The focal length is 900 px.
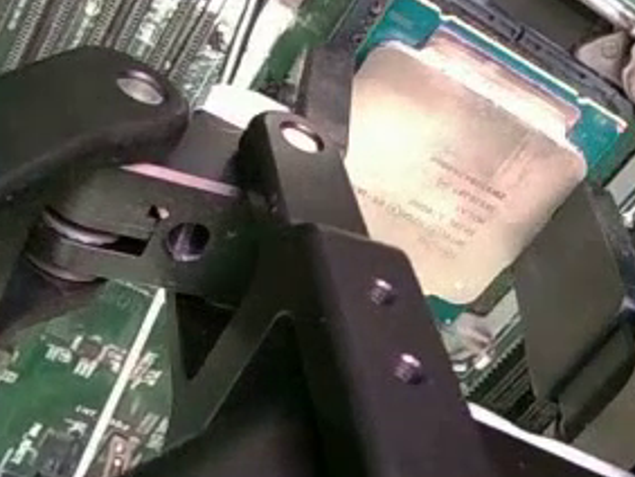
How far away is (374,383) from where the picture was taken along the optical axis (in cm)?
7.4

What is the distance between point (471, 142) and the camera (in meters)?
0.14

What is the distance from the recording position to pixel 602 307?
0.414 ft

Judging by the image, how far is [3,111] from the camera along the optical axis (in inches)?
3.63

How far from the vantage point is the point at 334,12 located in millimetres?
147

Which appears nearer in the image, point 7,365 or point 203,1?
point 203,1

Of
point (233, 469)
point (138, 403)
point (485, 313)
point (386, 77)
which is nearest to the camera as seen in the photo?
point (233, 469)

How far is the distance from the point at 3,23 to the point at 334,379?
10.3 centimetres

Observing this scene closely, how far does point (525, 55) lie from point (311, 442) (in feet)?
0.30

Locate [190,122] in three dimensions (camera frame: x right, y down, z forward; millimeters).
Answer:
(-16, -15, 115)

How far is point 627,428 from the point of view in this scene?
0.10m

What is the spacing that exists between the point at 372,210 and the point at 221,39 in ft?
0.13

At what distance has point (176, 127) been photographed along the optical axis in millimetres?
107

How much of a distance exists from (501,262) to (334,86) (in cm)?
4.8

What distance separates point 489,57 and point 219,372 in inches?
2.95

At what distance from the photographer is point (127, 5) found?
0.15m

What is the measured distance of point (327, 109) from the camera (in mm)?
126

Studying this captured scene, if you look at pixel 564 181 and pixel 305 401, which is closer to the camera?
pixel 305 401

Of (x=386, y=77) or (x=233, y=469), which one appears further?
(x=386, y=77)

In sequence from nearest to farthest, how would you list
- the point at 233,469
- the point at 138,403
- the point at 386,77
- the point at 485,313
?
1. the point at 233,469
2. the point at 386,77
3. the point at 485,313
4. the point at 138,403

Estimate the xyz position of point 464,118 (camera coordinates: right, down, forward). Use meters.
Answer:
(0.024, -0.019, 0.142)

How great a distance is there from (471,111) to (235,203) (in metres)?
0.05

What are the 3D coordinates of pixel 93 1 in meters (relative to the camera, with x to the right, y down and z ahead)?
(-0.036, -0.039, 0.148)
